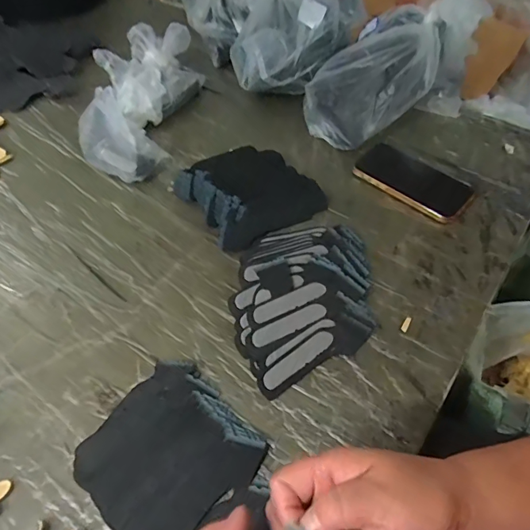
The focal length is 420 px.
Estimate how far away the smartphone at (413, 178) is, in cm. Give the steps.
Edges: (360, 157), (463, 208)
Physical span across the view ≈ 15.1 cm
Span in the image = √((463 - 360)² + (208 - 157)²) = 115 px
Distance = focal length · physical span / span in the image = 420 · 15.1 / 115 = 55.1 cm
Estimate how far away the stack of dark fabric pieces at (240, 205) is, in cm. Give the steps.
Edges: (173, 185), (327, 207)
Physical span across the view ≈ 19.9 cm
Span in the image = √((327 - 173)² + (207 - 185)²) = 156 px
Distance = focal length · physical span / span in the image = 420 · 19.9 / 156 = 53.6 cm
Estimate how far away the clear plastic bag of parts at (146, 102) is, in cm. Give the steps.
Edges: (141, 22), (141, 181)
Physical span across the view ≈ 23.7 cm
Span in the image = 181 - 22 = 159 px
Distance = focal length · physical span / span in the image = 420 · 23.7 / 159 = 62.6 cm
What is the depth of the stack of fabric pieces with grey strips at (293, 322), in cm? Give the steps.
Edges: (271, 232), (271, 400)
Physical span across the view ≈ 17.8 cm
Span in the image = 400 - 232 = 168 px
Distance = focal length · physical span / span in the image = 420 · 17.8 / 168 = 44.5 cm
